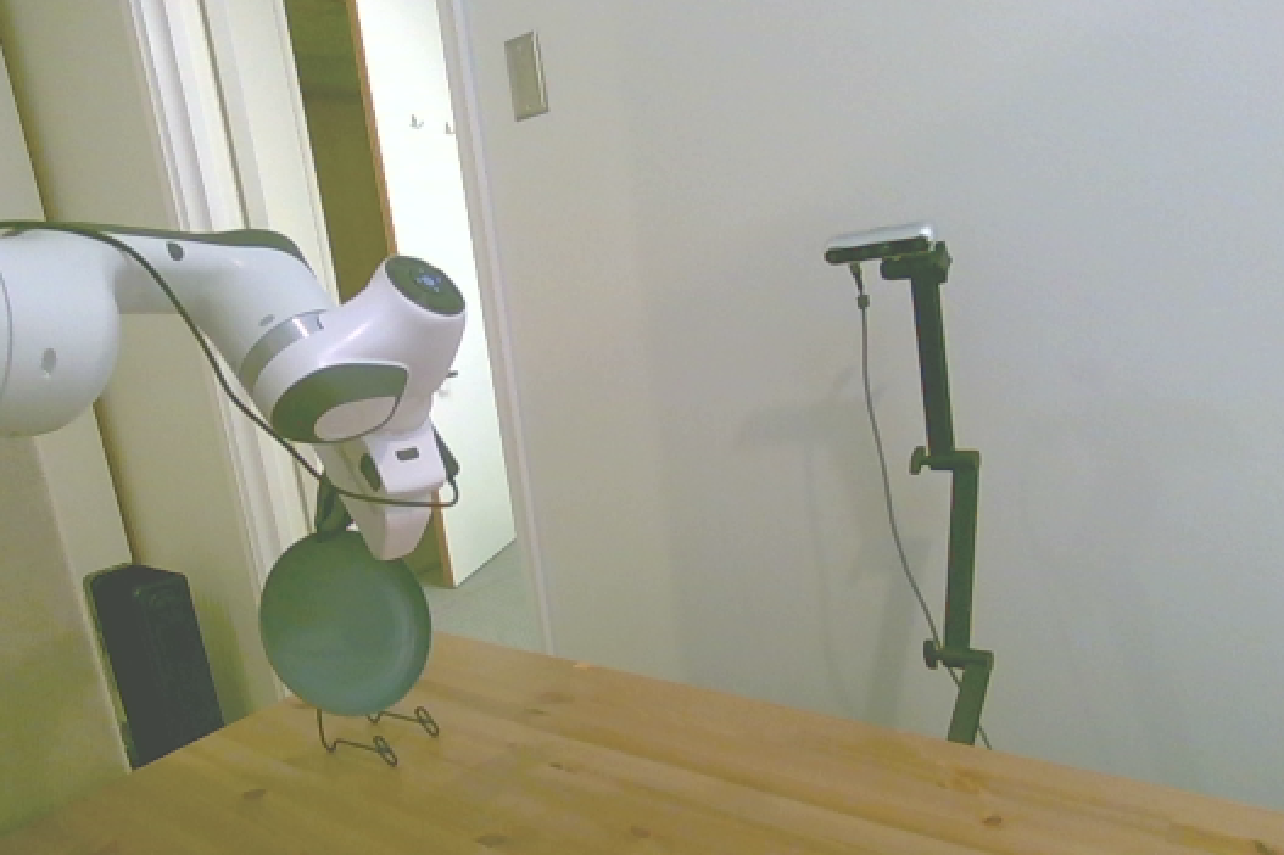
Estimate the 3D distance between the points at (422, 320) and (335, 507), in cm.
27.5
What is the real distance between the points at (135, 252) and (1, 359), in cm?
17.3
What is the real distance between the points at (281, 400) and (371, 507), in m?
0.186
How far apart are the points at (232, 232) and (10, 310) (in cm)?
26.2
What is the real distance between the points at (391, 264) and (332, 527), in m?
0.315
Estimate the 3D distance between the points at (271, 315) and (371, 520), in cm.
22.2
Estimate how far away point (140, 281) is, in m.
0.649
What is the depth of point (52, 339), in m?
0.500
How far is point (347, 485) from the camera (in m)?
0.877
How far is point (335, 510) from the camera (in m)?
0.924
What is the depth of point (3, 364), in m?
0.487
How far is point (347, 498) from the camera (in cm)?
88.3
